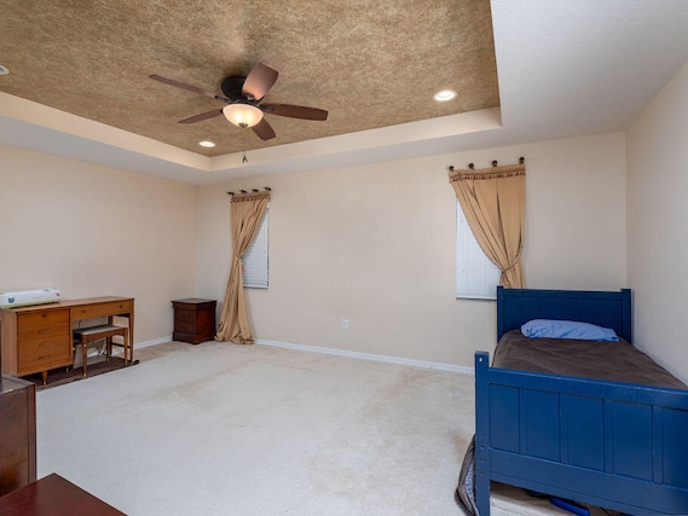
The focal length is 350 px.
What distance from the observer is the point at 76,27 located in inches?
83.8

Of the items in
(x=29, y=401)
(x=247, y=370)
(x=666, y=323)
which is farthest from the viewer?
(x=247, y=370)

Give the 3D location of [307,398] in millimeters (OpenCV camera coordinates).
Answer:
(-322, 1251, 3169)

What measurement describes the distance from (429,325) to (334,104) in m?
2.57

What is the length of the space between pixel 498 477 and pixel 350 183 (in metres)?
3.58

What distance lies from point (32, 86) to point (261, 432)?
3.23m

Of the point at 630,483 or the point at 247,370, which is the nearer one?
the point at 630,483

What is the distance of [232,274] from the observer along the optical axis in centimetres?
534

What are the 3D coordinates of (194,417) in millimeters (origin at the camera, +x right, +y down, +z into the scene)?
(-1166, 1242, 2767)

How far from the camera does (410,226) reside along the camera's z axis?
4.19m

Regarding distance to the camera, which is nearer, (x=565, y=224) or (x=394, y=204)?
(x=565, y=224)

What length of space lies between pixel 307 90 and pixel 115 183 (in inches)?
127

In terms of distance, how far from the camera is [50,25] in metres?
2.11

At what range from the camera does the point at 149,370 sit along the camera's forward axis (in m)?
3.94

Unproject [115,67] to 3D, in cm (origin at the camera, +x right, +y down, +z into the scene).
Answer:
(-164, -137, 255)

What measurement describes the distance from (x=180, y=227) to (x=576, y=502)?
5.60 m

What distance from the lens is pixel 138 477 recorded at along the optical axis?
79.8 inches

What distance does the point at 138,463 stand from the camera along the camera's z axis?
2.16m

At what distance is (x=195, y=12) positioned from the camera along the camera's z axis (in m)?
1.99

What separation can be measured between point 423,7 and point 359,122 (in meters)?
1.67

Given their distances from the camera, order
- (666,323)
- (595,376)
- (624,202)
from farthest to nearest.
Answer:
(624,202) > (666,323) > (595,376)

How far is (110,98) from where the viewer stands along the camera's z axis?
3041 mm

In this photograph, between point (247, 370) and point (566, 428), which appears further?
point (247, 370)
